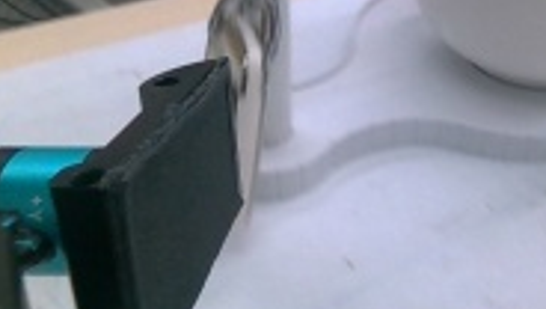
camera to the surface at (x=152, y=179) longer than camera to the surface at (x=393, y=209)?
No
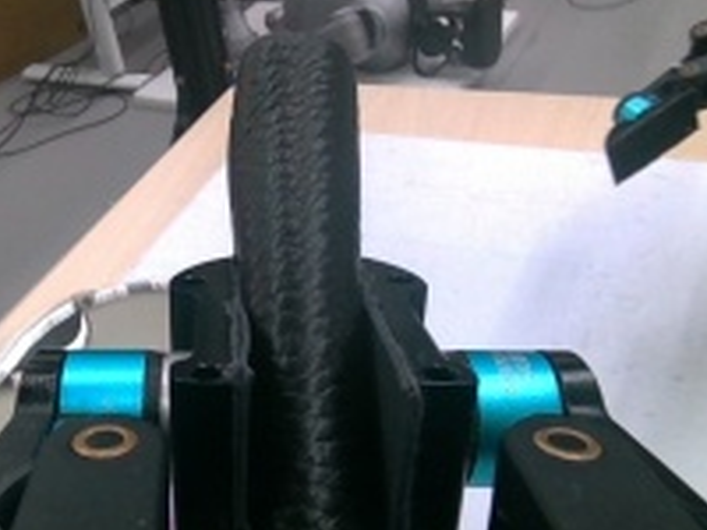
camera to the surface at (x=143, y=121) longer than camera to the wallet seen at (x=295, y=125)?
Yes
